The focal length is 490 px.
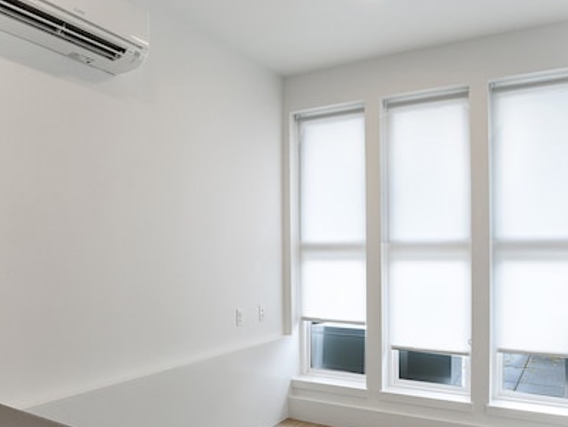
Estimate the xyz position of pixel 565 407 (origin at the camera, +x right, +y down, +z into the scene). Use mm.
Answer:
(1960, 1347, 3211)

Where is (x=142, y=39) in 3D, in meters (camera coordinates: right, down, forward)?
(-0.71, -0.86, 2.58)

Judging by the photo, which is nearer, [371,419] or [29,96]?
[29,96]

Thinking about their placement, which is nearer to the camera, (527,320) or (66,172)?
(66,172)

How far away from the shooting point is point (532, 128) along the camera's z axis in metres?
3.41

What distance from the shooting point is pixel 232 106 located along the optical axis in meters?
3.72

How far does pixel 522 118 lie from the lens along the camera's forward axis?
11.3 feet

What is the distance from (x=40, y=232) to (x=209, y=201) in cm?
125

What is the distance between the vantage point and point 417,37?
141 inches

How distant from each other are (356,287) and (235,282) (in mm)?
1031

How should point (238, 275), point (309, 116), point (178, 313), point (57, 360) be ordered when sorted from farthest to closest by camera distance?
point (309, 116), point (238, 275), point (178, 313), point (57, 360)

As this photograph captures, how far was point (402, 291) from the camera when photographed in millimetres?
3790

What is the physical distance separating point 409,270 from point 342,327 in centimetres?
80

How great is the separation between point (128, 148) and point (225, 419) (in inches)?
75.8

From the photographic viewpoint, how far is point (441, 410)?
11.4ft

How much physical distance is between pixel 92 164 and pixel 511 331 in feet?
9.62

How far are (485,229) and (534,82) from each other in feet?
3.53

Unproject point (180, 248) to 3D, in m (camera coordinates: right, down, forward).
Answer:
(-0.66, 0.23, 3.14)

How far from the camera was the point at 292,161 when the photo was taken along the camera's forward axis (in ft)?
14.1

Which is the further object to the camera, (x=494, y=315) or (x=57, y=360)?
(x=494, y=315)

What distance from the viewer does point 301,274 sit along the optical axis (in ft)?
14.0

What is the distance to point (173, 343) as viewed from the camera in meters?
3.03

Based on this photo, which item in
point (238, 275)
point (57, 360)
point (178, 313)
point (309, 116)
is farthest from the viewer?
point (309, 116)
